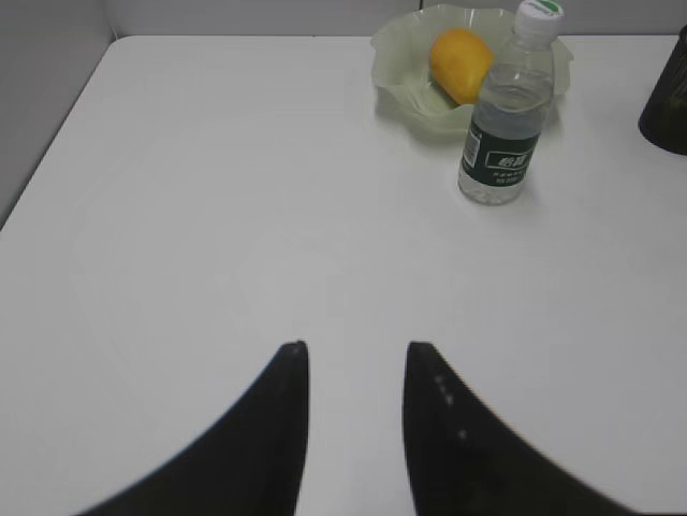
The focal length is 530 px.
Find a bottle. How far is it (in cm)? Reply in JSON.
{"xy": [516, 91], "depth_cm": 39.8}
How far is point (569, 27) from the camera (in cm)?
68.2
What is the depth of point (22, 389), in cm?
35.9
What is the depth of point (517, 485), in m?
0.067
